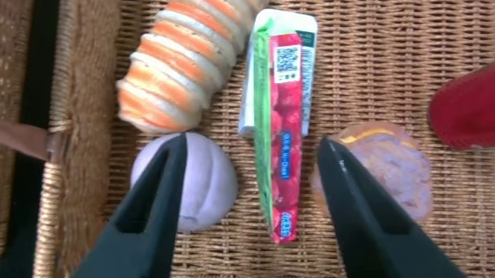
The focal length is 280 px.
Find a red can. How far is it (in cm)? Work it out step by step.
Location: (471, 102)
Endpoints: (469, 74), (469, 148)
Size in the image = 148 - 74 = 74 px
Physical size ≈ 5.2 cm
Depth = focal length × physical size / size in the image = 280 × 5.2 / 74 = 19.7 cm
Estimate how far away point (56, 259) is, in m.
0.154
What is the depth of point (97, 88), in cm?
19.2
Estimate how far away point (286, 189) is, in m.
0.169
